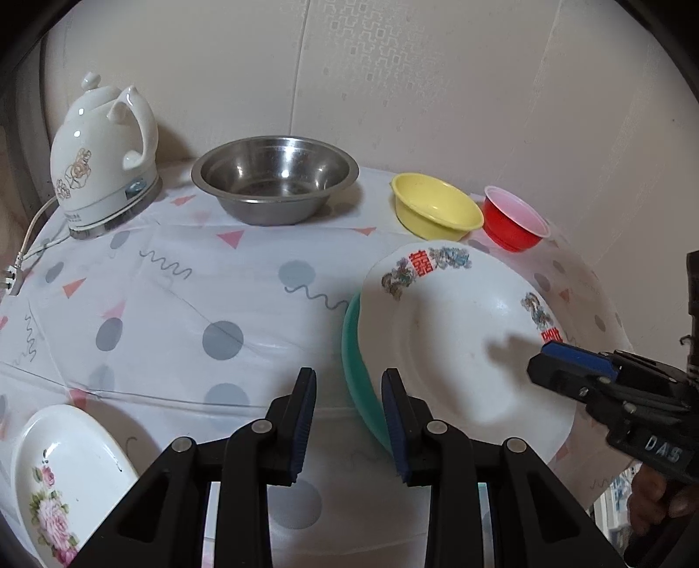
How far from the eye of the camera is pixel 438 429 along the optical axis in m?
0.074

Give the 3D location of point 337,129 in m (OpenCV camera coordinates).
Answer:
(-0.015, -0.260, 0.337)

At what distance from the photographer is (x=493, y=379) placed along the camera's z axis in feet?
0.612

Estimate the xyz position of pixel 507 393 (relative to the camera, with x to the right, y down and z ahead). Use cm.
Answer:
(12.9, 7.1, 17.9)

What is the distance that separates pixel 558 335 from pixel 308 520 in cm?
24.6

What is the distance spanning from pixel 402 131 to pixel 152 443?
0.474 meters

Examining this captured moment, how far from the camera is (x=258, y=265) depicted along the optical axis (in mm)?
217

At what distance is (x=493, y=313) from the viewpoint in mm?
219

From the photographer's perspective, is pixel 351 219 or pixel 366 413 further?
pixel 351 219

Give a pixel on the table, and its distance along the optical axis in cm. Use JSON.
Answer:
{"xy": [175, 306], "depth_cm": 17.7}

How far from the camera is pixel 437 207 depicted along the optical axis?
0.325 m

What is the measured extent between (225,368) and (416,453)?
0.135 meters

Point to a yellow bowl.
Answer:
(437,210)

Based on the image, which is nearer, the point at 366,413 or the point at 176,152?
the point at 366,413

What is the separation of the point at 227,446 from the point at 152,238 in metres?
0.242

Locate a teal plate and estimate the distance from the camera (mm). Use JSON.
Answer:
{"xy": [350, 341], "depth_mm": 165}

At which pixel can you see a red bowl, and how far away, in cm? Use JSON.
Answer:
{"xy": [516, 223], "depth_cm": 27.1}

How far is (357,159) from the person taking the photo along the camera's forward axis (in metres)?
0.384

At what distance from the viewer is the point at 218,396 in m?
0.147

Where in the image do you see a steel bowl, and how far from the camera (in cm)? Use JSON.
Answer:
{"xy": [275, 179], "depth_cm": 29.7}

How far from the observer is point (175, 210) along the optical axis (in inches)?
9.55

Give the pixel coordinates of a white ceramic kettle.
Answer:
(101,153)

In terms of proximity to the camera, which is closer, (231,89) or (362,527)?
(362,527)
